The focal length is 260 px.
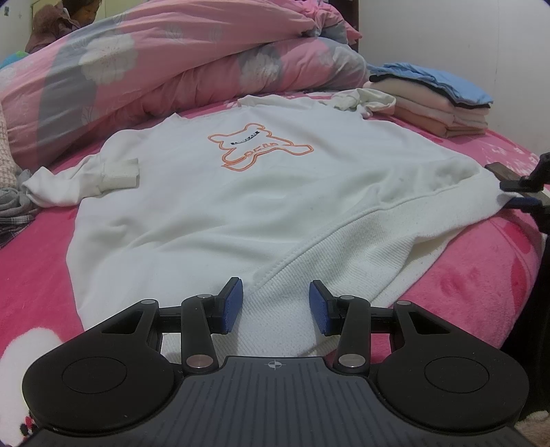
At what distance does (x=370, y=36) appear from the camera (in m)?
1.49

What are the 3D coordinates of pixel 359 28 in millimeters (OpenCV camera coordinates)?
(661, -1608, 1548)

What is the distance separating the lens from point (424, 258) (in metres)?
0.17

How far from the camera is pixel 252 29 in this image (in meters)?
0.52

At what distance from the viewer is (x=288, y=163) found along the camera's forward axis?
295 millimetres

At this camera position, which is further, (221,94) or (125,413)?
(221,94)

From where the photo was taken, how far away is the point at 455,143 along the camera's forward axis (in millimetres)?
407

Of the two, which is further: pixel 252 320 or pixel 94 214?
pixel 94 214

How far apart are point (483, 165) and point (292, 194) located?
1.203 ft

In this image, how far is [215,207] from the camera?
219mm

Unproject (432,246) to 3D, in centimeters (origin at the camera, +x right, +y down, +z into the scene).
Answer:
(12.5, 1.5, 18.1)

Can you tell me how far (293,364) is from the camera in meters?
0.06

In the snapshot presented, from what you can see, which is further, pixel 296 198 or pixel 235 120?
pixel 235 120

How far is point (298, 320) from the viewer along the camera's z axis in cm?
13.9

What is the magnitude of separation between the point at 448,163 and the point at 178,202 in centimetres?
30.8

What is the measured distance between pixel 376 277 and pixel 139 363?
146 millimetres

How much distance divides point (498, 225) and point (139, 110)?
706 millimetres
